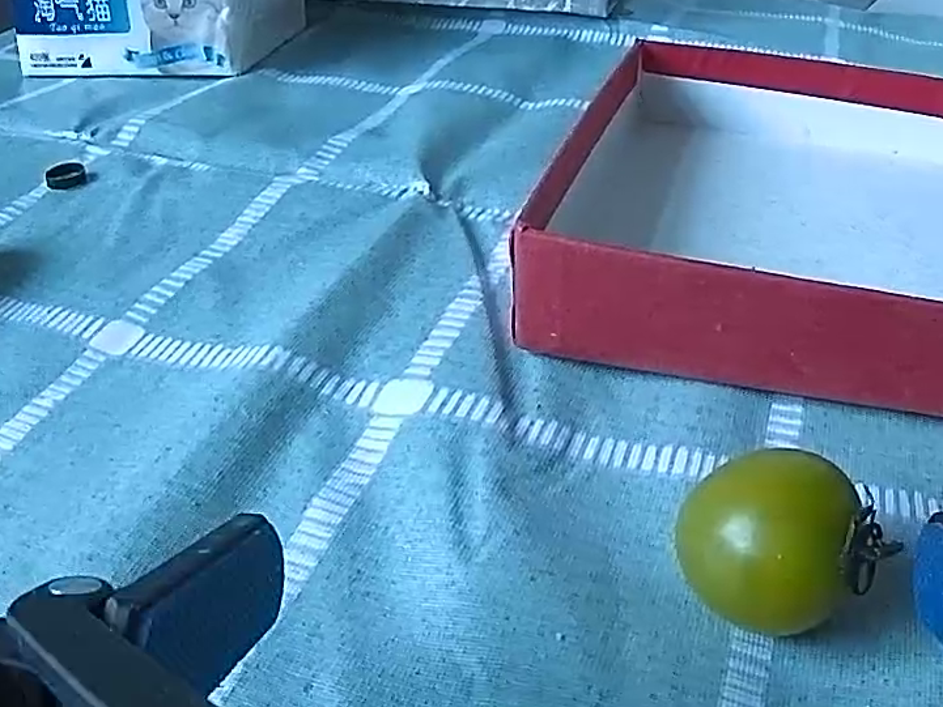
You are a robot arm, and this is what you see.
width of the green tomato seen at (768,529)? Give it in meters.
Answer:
It's about 0.032 m across.
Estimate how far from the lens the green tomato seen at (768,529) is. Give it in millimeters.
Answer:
It's about 165 mm away.
